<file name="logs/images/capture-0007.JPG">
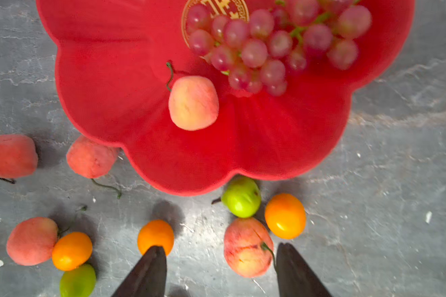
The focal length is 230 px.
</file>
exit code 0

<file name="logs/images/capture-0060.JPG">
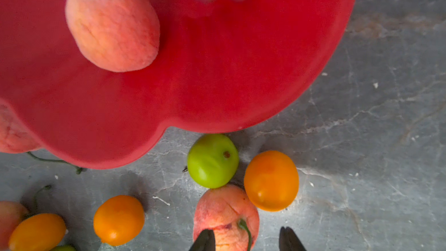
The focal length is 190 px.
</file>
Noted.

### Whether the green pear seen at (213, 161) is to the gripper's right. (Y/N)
N

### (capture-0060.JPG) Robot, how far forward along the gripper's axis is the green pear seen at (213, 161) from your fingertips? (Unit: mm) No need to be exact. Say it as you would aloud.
Twenty-seven millimetres

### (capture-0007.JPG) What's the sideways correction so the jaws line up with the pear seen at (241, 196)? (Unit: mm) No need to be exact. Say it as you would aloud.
Nineteen millimetres to the right

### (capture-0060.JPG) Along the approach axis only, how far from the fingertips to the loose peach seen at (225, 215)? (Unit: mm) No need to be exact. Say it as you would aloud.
Sixteen millimetres

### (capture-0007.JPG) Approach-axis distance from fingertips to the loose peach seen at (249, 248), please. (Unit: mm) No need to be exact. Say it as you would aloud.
Fifty-six millimetres

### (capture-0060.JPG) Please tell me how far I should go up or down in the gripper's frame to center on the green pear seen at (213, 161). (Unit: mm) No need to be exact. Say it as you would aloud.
Twenty-three millimetres up

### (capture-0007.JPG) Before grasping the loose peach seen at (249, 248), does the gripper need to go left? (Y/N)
N

